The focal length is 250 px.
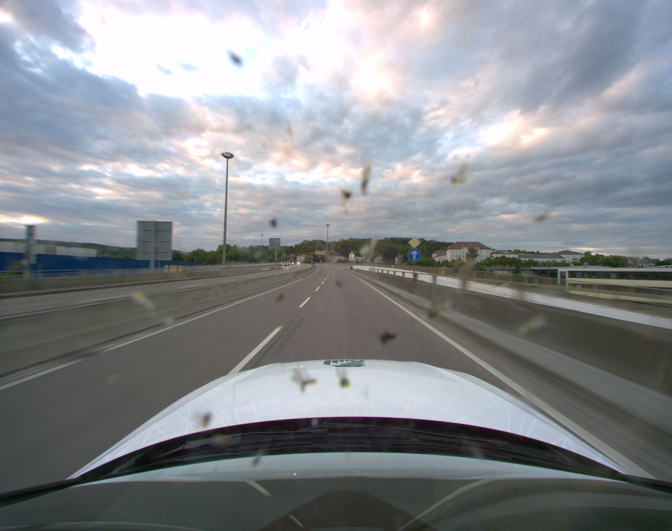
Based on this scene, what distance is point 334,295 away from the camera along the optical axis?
13.0 m

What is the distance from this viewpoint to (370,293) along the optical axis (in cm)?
1365

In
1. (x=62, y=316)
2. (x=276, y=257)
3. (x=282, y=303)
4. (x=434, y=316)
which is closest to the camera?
(x=62, y=316)

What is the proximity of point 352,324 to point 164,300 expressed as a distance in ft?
20.1

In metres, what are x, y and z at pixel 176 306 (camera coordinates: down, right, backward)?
(1.42, -5.53, -8.44)

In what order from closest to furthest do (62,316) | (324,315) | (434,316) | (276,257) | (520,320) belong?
(520,320)
(62,316)
(434,316)
(324,315)
(276,257)

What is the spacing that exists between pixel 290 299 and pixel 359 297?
3271mm

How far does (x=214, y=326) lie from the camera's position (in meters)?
6.56

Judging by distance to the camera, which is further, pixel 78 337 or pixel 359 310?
pixel 359 310

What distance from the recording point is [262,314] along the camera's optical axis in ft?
26.6

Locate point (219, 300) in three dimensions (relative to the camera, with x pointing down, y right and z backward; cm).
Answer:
(154, -524, -1083)

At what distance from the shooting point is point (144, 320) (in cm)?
679

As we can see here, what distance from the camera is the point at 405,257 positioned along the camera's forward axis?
1194 centimetres

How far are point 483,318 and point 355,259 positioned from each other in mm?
52770

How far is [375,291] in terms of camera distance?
14466 millimetres

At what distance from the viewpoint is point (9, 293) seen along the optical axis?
1137 centimetres

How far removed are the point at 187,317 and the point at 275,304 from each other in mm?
3172

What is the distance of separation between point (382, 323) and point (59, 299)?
13.9m

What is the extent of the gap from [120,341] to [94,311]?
1.24 meters

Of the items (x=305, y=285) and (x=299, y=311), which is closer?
(x=299, y=311)

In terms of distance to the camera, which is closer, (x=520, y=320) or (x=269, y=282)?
(x=520, y=320)

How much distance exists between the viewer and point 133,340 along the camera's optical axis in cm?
535

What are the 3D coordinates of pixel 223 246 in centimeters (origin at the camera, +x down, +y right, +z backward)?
(-467, -3143, -6740)
